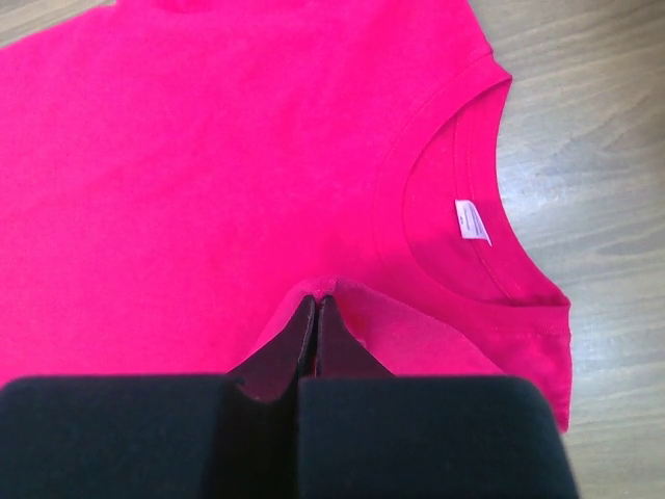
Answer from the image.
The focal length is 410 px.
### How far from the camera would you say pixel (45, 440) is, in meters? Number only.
0.031

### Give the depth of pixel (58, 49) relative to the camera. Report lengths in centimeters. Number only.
31.3

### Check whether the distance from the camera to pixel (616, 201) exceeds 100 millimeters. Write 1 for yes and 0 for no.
1

